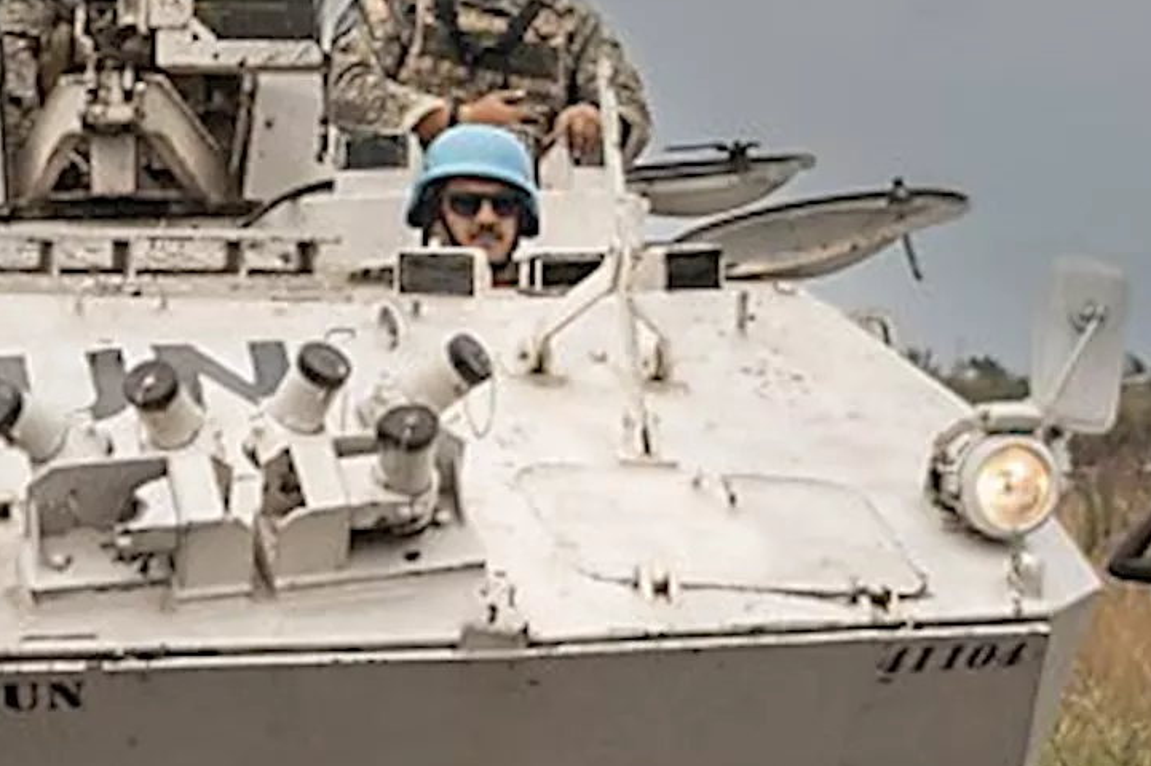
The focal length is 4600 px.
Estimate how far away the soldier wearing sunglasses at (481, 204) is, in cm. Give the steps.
Endpoints: (496, 125), (497, 284)
Actual span ≈ 31.1 cm
Span in pixels = √((497 - 496)² + (284 - 125)²) = 159 px
Depth = focal length · actual span / span in pixels = 4600 · 31.1 / 159 = 899.7 cm
